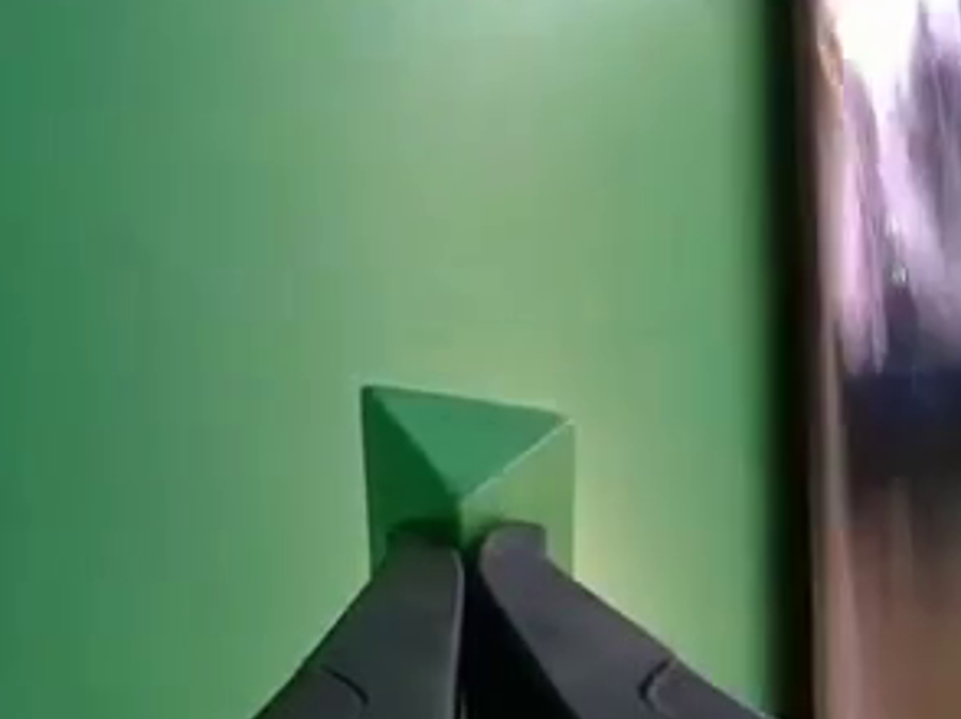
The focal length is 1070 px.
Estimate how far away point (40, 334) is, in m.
0.205
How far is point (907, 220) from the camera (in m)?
0.480
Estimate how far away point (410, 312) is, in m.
0.283
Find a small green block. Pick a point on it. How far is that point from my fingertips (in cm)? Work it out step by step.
Where the fingertips would meet: at (470, 572), depth ≈ 10.9 cm
Small green block: at (465, 462), depth ≈ 10.5 cm
Forward = object depth - fingertip depth = 10.5 - 10.9 = -0.4 cm
Right of the fingertips ≈ -0.1 cm
Down from the fingertips ≈ -1.1 cm
Total distance = √(forward² + right² + down²) = √((-0.4)² + (-0.1)² + (-1.1)²) = 1.2 cm
